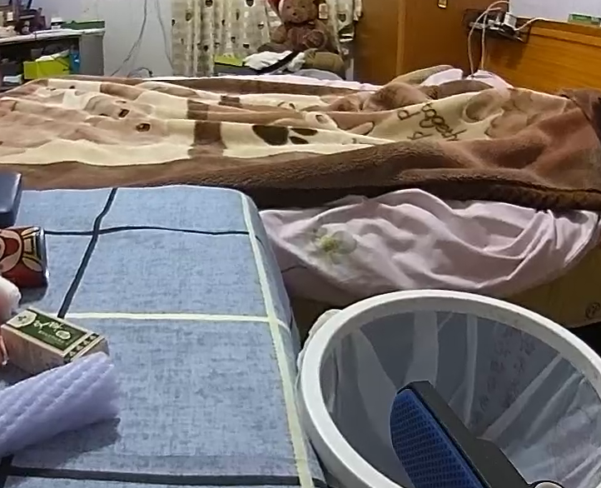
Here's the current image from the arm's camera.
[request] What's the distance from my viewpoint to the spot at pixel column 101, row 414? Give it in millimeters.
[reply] About 257 millimeters from the camera.
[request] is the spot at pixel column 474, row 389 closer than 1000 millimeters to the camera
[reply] yes
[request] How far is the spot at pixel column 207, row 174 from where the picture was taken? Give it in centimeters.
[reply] Its depth is about 71.4 centimeters.
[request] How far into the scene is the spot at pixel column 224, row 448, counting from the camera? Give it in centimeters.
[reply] The camera is 25.8 centimeters from the spot at pixel column 224, row 448.
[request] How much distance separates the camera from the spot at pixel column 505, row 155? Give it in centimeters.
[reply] It's 91.2 centimeters away.
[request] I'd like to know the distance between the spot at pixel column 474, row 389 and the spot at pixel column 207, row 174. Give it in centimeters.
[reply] Just about 46.4 centimeters.
